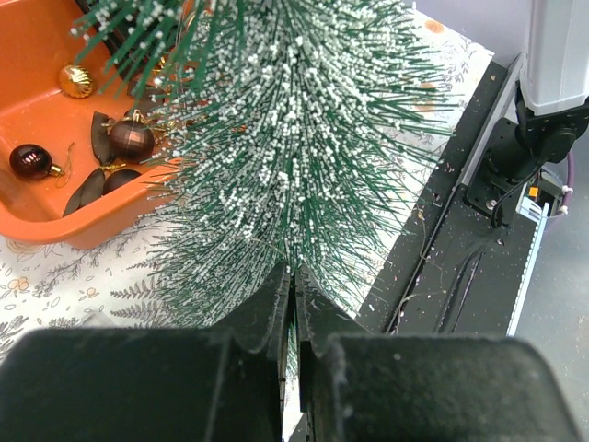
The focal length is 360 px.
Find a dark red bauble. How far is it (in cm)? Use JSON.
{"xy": [132, 138], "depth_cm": 39.1}
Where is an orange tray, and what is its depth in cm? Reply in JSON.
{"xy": [38, 115], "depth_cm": 42.7}
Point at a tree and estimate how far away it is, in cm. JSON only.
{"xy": [293, 92], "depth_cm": 11.8}
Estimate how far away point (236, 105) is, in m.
0.123
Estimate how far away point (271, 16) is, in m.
0.110
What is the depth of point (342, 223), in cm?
15.3
